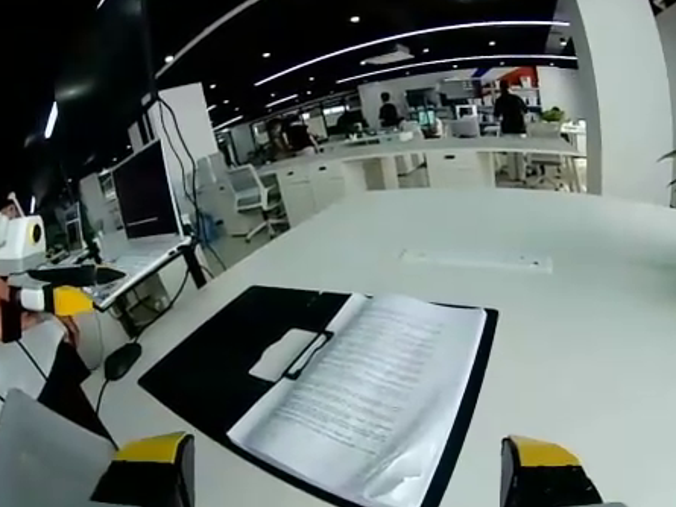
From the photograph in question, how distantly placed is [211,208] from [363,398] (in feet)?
13.207

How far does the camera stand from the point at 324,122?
5.573 m

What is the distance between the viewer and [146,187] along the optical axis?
2.184 feet

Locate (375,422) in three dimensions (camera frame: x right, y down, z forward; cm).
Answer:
(3.7, 16.0, 27.4)

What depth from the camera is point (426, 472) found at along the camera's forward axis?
0.691 ft

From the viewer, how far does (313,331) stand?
0.458 meters

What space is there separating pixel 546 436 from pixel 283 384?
295mm

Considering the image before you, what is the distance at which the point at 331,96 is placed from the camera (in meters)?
5.596

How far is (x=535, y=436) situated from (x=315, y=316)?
0.361 metres

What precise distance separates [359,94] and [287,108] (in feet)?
4.381

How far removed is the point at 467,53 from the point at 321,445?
7028 mm

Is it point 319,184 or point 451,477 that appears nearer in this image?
point 451,477

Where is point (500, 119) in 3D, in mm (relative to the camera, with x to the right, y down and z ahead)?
(2224, -1971, 3816)

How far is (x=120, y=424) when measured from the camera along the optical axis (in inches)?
13.29

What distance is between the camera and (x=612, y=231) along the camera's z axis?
554 mm

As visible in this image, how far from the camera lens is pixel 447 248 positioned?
62.8 cm

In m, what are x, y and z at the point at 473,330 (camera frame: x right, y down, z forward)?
(0.172, 0.093, 0.373)

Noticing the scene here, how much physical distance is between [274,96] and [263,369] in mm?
5945

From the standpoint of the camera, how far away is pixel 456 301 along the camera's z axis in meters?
0.450

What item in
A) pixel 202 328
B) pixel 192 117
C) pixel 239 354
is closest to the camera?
pixel 239 354

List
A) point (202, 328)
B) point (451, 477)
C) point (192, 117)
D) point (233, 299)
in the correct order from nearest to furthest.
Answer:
point (451, 477) → point (202, 328) → point (233, 299) → point (192, 117)

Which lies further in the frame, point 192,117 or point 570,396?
point 192,117

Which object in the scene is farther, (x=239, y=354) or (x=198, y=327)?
(x=198, y=327)
